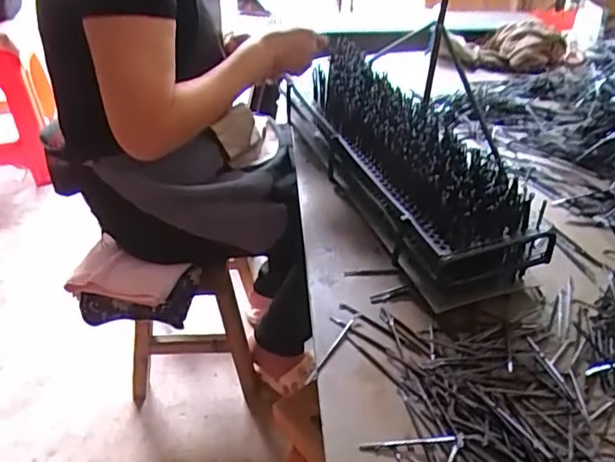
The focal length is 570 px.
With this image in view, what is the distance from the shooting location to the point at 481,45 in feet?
4.532

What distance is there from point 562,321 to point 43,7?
33.51 inches

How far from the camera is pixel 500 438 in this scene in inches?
20.56

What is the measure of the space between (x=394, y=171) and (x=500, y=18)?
901mm

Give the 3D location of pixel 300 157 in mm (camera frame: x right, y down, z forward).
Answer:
(-13, -130, 1010)

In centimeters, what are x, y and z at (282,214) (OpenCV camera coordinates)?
(-4.1, -2.7, 92.5)

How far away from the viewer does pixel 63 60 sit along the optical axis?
0.843 meters

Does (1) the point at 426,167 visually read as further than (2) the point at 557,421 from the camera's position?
Yes

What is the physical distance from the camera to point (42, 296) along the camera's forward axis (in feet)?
4.892

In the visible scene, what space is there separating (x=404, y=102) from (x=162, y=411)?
32.75 inches

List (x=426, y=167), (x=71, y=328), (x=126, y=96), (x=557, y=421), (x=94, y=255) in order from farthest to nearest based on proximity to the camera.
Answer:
(x=71, y=328)
(x=94, y=255)
(x=126, y=96)
(x=426, y=167)
(x=557, y=421)

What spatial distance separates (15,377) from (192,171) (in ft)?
2.382

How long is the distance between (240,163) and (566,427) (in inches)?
26.46

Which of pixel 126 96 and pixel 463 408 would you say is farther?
pixel 126 96

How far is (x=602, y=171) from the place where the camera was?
36.96 inches

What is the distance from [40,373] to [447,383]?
106.9 cm

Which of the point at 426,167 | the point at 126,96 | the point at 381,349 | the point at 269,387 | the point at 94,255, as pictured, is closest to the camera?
the point at 381,349

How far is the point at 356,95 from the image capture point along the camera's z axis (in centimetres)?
84.9

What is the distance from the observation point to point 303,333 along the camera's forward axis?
1.299m

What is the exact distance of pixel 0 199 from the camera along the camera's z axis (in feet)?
6.512

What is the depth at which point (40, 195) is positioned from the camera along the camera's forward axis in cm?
195.7

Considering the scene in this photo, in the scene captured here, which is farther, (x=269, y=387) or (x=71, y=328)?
(x=71, y=328)

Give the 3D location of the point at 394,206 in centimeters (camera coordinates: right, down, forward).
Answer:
(11.1, -3.1, 73.3)
